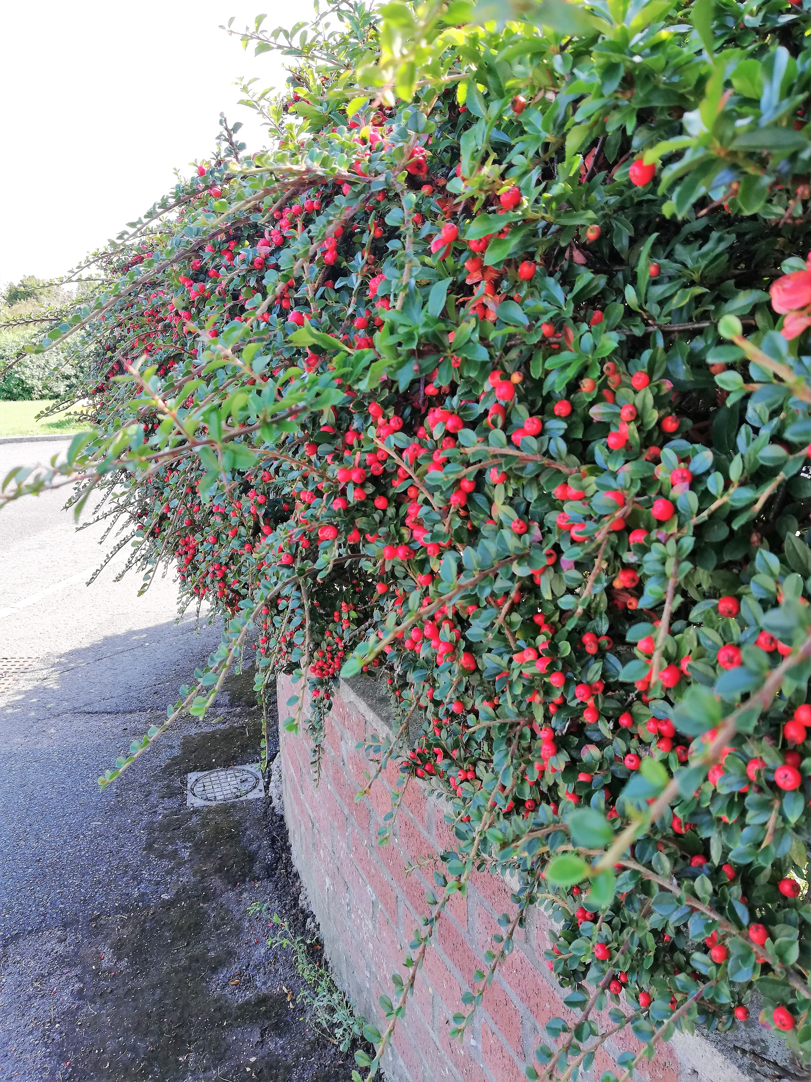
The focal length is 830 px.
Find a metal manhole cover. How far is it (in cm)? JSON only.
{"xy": [224, 786], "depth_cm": 272.5}
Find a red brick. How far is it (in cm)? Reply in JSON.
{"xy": [521, 975], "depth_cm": 102.8}
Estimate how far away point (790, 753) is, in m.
0.607
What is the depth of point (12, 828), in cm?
257.9
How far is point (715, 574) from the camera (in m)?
0.654
